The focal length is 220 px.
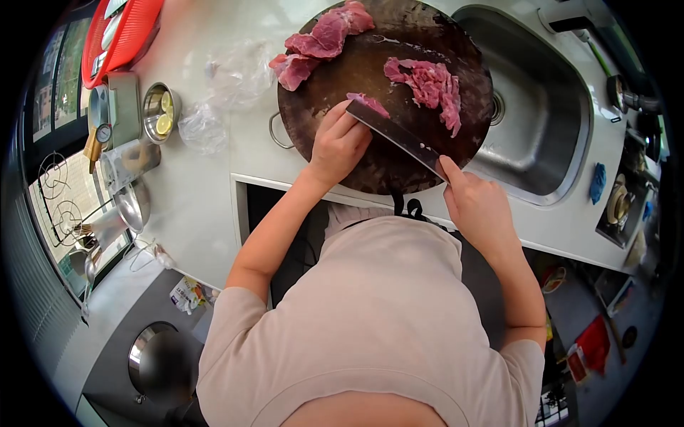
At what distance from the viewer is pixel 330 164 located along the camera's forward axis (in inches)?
11.26

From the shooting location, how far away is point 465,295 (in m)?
0.215

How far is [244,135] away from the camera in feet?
1.267

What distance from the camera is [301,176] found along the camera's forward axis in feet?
1.067

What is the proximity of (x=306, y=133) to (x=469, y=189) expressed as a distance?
25.0cm

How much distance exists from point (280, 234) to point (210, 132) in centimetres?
25.7

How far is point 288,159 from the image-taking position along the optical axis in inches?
15.64

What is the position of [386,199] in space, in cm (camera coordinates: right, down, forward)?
(8.0, -2.3, 40.1)

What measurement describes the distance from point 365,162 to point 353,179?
3.6cm

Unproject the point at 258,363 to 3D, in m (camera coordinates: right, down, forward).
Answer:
(-0.075, 0.134, 0.148)

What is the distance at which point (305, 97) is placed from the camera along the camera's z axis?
0.989ft

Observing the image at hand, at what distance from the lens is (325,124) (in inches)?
10.61

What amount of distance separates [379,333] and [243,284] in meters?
0.222

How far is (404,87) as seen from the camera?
0.884 ft

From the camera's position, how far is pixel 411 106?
28.5 cm

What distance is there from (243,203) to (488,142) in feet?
2.201

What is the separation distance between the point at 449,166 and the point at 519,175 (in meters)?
0.425

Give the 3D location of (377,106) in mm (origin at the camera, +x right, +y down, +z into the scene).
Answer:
(48, -147, 276)
